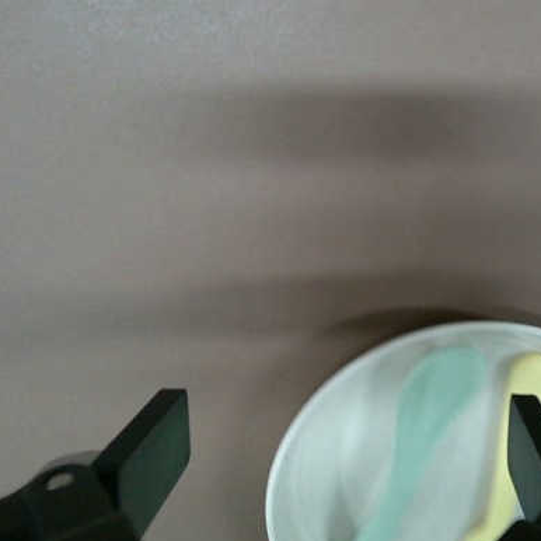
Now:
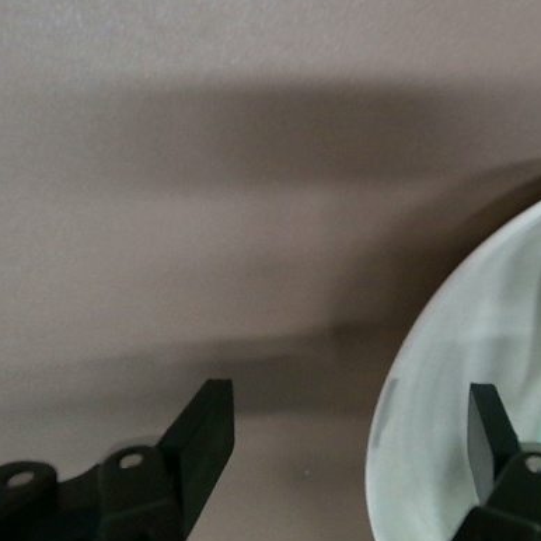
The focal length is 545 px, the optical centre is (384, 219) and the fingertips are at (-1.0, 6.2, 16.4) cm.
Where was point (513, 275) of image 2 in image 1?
[376, 382]
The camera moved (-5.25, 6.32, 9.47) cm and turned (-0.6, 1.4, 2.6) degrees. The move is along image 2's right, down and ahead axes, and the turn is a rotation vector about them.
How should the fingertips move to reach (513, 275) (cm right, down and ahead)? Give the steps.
Match in image 1: (376, 382)
Lens distortion: small
Corrected for the turn = (376, 382) rotated by (0.6, -1.4, -2.6) degrees = (370, 376)
Shift in x = 370 - 513 = -143 px
Pixels from centre = 370 - 384 = -14 px
Depth = (focal length * move right - pixels from centre * move ahead) / shift = (545 * (-5.25) - (-14) * 9.47) / (-143) = (-2861.25 - (-132.58)) / (-143) = -2728.67 / (-143) = 19.1 cm
Right of the camera = (x - centre x) * depth / focal length = (513 - 384) * 19.1 / 545 = 4.5 cm
Down from the camera = (y - centre y) * depth / focal length = (275 - 219) * 19.1 / 545 = 2.0 cm
Offset = (right, down, depth) - fingertips = (4.5, 2.0, 19.1) - (-1.0, 6.2, 16.4) = (5.5, -4.2, 2.7) cm
If I closed now, would that point be between the fingertips? no
